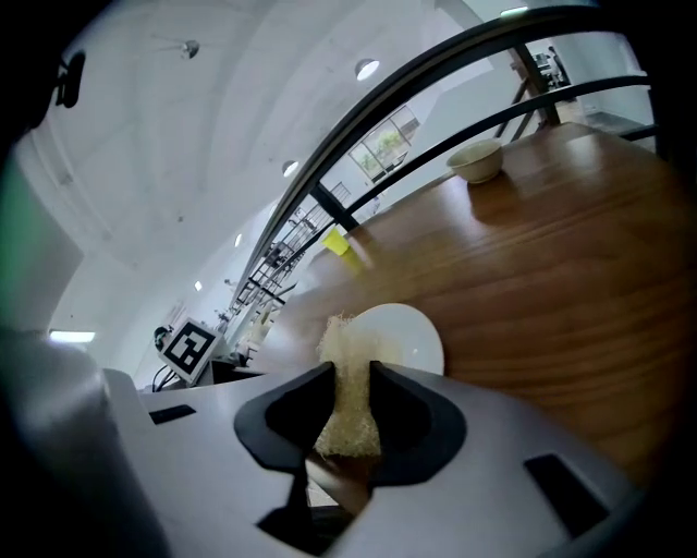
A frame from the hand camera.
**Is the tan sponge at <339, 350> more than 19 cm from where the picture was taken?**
No.

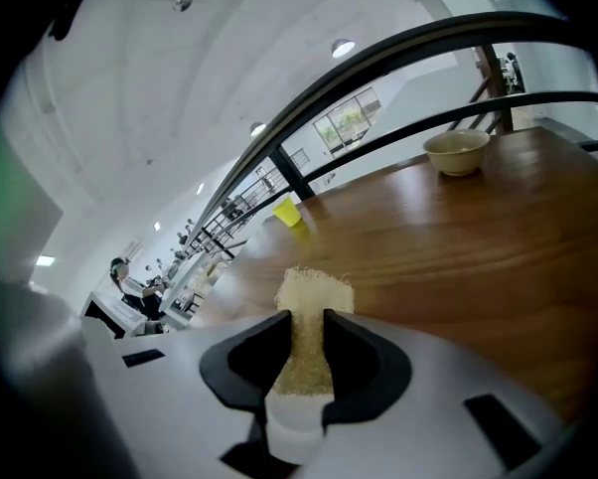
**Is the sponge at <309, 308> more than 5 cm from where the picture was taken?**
Yes.

